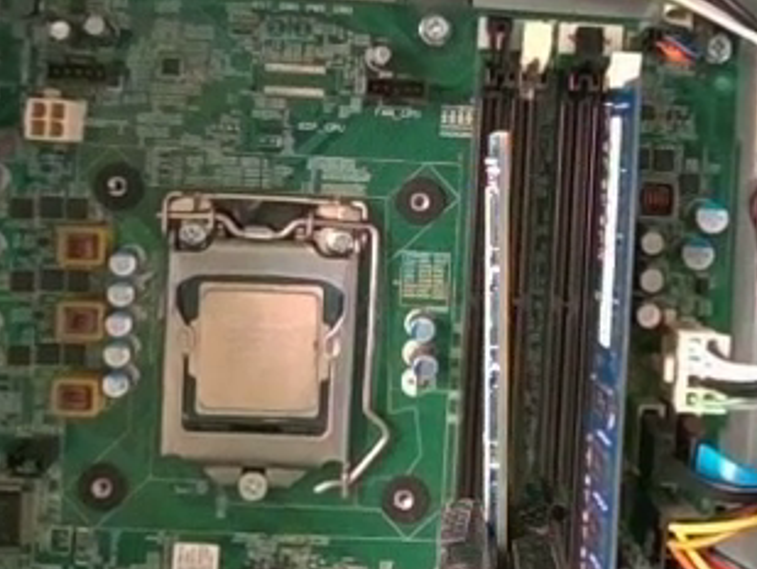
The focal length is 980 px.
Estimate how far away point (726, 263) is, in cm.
25.4
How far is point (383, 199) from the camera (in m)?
0.246
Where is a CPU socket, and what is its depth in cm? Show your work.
Pixel: (270, 334)
Edge pixels: (267, 476), (272, 197)
Span in the image = √((272 − 267)² + (476 − 197)²) = 279 px
Real span ≈ 6.9 cm
Depth = focal length × real span ÷ span in the image = 980 × 6.9 ÷ 279 = 24.2 cm
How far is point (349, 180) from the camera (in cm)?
24.5
